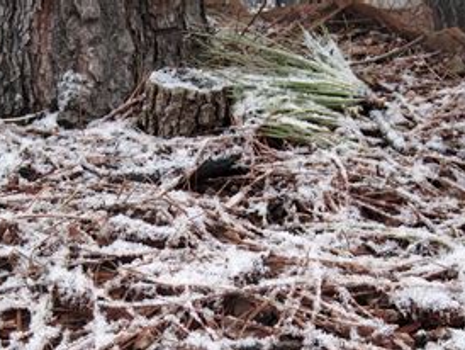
(1) The clump of grass near (287, 84) width? (Unit: metres) Leave out the unit.
Solution: 0.23
(2) Distance of the clump of grass near (287, 84) from the lens? (Unit: metres) Leave out the unit.
Solution: 1.68
